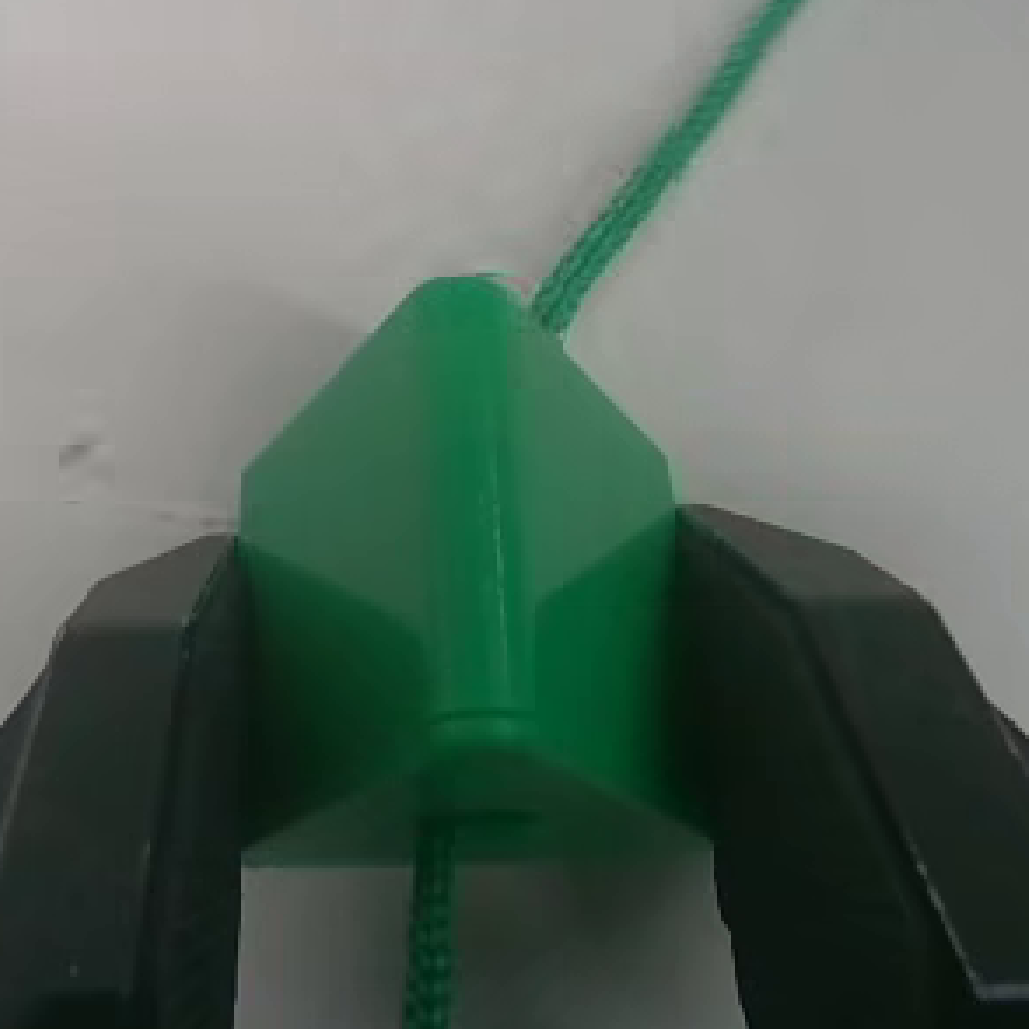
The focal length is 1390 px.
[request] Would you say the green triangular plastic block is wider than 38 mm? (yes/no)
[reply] No
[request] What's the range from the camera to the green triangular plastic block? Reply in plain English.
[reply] Around 75 mm.
